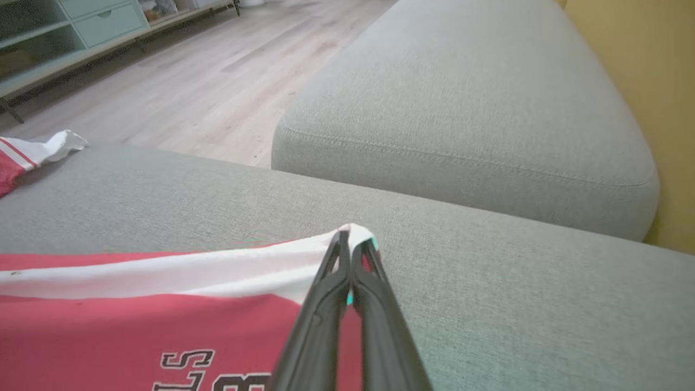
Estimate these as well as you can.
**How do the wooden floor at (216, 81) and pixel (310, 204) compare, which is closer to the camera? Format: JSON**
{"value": "pixel (310, 204)"}

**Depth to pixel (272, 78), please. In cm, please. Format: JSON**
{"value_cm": 139.7}

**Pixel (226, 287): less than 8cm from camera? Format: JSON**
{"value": false}

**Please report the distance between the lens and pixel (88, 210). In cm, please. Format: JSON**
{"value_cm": 25.2}

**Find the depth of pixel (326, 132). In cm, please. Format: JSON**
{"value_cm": 39.8}

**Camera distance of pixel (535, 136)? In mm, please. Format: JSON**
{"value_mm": 331}

